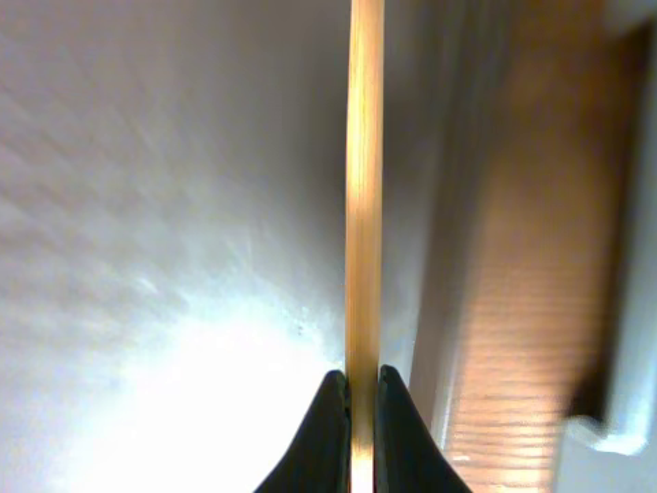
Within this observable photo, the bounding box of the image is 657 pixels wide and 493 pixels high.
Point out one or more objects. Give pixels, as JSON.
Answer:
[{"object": "wooden chopstick", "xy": [366, 178]}]

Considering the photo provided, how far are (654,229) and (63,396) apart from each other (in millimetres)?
231

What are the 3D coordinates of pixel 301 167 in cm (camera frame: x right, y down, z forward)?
(-0.9, -2.8, 16.1)

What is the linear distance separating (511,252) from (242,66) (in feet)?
0.393

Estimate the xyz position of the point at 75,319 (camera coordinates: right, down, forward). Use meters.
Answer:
(-0.091, 0.027, 0.166)

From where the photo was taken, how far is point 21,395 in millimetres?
168

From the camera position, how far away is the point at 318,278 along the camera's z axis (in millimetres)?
165

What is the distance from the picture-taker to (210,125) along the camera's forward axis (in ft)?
0.523

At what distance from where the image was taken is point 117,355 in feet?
0.547

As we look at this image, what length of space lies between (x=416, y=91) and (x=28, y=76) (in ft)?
0.446

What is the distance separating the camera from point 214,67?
0.158m

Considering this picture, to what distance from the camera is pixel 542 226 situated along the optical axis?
16.5 cm

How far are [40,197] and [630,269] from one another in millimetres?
221

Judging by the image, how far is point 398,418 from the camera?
0.070 meters

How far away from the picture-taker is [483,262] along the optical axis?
0.544 feet
